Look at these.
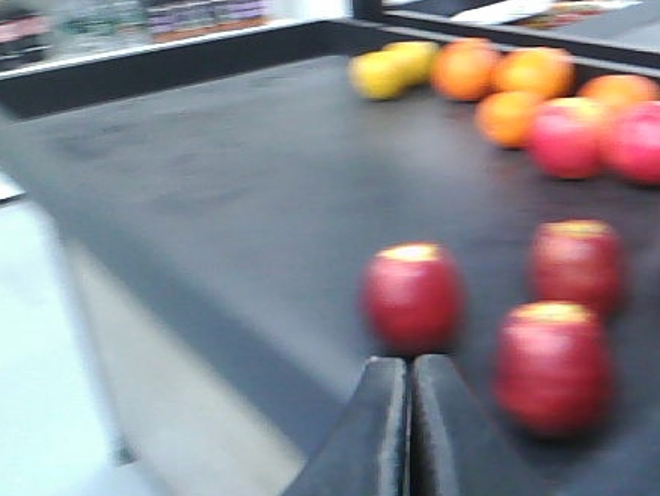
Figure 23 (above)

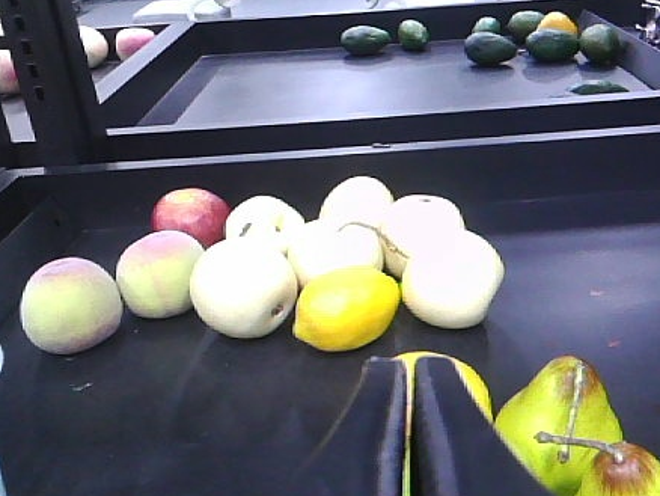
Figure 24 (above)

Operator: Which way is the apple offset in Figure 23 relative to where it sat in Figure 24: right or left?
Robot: Right.
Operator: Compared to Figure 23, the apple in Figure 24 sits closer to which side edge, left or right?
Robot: Left.
